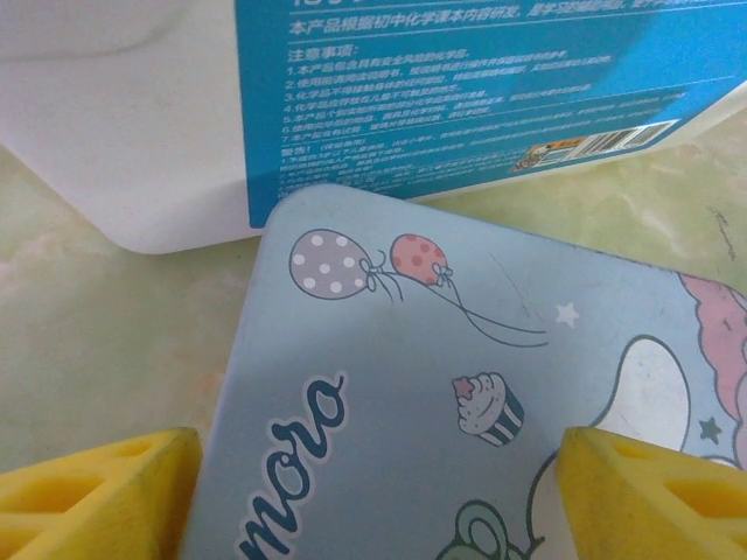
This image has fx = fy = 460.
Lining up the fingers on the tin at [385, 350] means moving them 0.1 cm to the right and 1.4 cm up.
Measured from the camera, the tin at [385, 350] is 9.4 cm away.
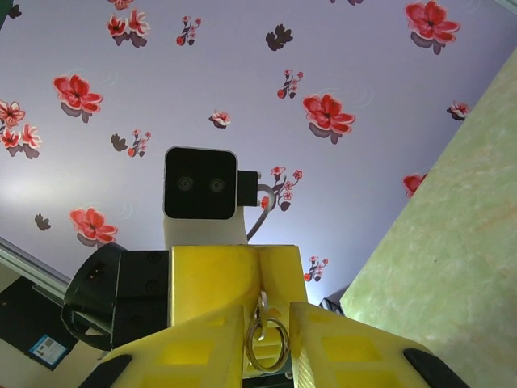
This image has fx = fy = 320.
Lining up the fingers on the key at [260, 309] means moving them 0.2 cm to the left and 0.1 cm up.
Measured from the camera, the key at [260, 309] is 9.5 cm away.
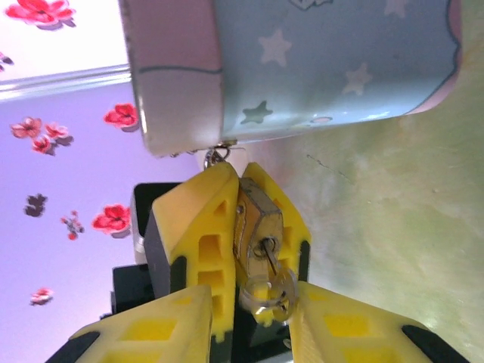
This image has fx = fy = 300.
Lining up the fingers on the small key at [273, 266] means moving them 0.8 cm to the right and 0.4 cm up.
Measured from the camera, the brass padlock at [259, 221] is 9.7 cm away.
